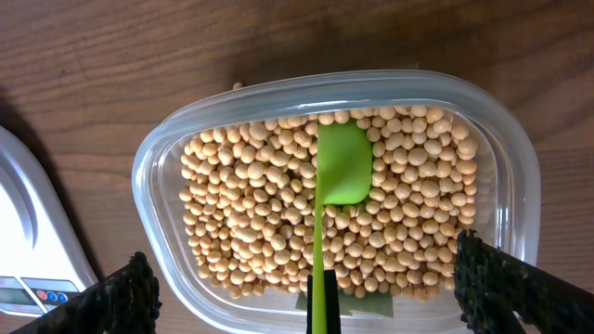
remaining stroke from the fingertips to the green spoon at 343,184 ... 4.5 cm
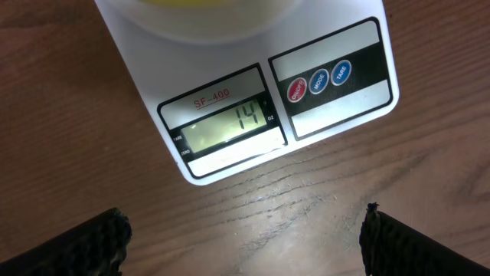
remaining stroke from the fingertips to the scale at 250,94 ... 7.8 cm
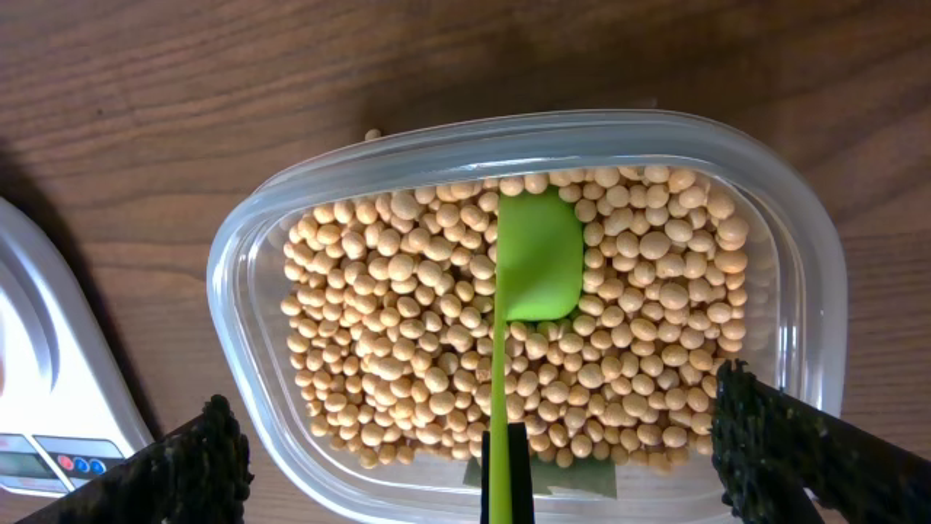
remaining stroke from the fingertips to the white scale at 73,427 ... 13.2 cm
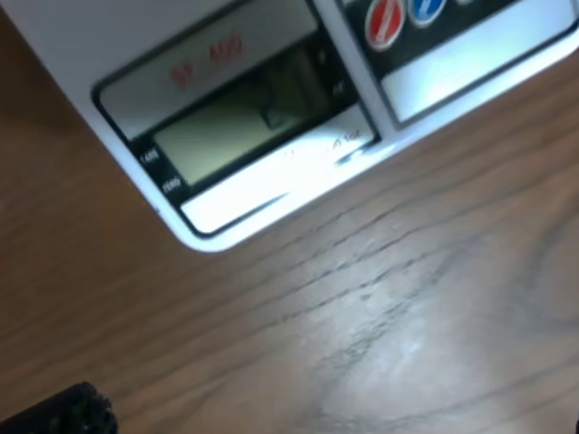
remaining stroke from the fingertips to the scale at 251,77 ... 7.9 cm
